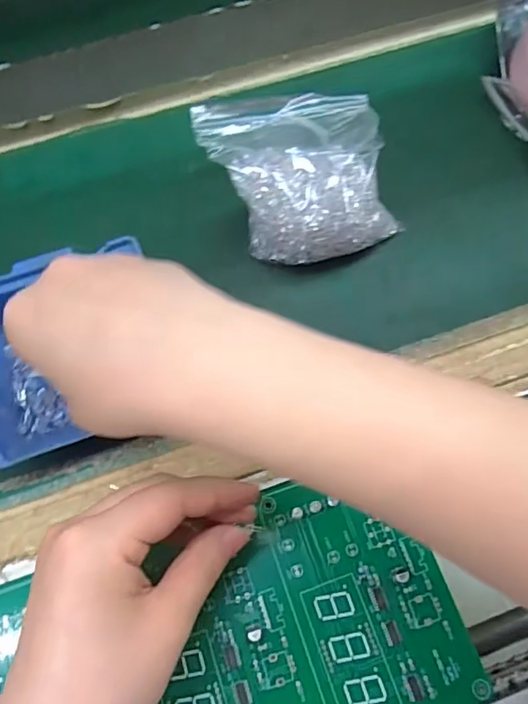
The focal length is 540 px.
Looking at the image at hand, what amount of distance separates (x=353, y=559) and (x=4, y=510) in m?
0.180

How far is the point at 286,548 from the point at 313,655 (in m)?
0.050

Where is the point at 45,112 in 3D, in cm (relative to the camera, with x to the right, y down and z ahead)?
(-14.7, -16.1, 36.5)

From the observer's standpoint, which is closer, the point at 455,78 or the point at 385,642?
the point at 385,642

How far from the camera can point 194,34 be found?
357mm

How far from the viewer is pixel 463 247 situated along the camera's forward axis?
0.333m

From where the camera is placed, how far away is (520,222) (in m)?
0.337

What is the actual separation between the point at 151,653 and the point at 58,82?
33.7 centimetres

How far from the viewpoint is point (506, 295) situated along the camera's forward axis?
317 mm

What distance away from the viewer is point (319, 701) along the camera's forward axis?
0.818 feet

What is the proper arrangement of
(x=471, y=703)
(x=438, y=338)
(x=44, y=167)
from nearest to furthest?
1. (x=471, y=703)
2. (x=438, y=338)
3. (x=44, y=167)

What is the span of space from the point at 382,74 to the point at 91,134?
212 millimetres

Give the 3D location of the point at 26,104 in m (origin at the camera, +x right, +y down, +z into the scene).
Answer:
(-0.155, -0.162, 0.356)

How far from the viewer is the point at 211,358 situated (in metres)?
0.171

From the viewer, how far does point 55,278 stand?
0.209m

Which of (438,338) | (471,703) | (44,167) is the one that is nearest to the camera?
(471,703)

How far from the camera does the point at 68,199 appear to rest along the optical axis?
14.29 inches

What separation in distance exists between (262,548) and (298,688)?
6.4cm

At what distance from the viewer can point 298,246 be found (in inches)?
12.18

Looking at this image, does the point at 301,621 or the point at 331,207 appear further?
the point at 331,207

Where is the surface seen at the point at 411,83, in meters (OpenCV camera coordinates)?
(0.104, -0.190, 0.381)

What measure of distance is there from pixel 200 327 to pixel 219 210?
20.1 cm

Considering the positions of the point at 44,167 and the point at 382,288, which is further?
the point at 44,167
